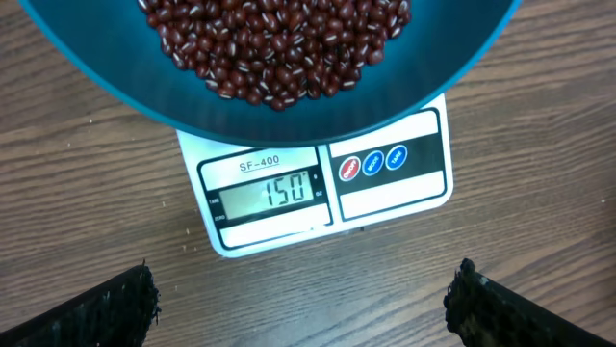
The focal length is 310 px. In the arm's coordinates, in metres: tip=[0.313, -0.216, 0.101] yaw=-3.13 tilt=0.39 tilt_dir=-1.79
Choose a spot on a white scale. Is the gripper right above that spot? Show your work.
White scale: pixel (283, 197)
Going straight down, the gripper lands at: (293, 218)
Error right in the image: about -0.007 m
Error up in the image: about 0.013 m
Image right, in the arm's axes = (cos(yaw), sin(yaw)) = (cos(-3.13), sin(-3.13)) = (-1.000, -0.012)
Image up, in the arm's axes = (-sin(yaw), cos(yaw)) = (0.012, -1.000)
Move = error right * image right + error up * image up = -0.007 * (-1.000, -0.012) + 0.013 * (0.012, -1.000) = (0.007, -0.013) m
Goal = tip + move = (0.313, -0.216) + (0.007, -0.013) = (0.320, -0.229) m
Distance to move = sqrt(0.007^2 + (-0.013)^2) = 0.015 m
Lined up (within 0.02 m)? 0.015 < 0.02, so yes
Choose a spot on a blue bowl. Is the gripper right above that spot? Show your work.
Blue bowl: pixel (97, 29)
Going straight down, the gripper lands at: (293, 218)
Error right in the image: about -0.072 m
Error up in the image: about 0.083 m
Image right, in the arm's axes = (cos(yaw), sin(yaw)) = (cos(-3.13), sin(-3.13)) = (-1.000, -0.012)
Image up, in the arm's axes = (-sin(yaw), cos(yaw)) = (0.012, -1.000)
Move = error right * image right + error up * image up = -0.072 * (-1.000, -0.012) + 0.083 * (0.012, -1.000) = (0.073, -0.082) m
Goal = tip + move = (0.313, -0.216) + (0.073, -0.082) = (0.386, -0.298) m
Distance to move = sqrt(0.073^2 + (-0.082)^2) = 0.110 m
Lined up (within 0.02 m)? 0.110 >= 0.02, so no
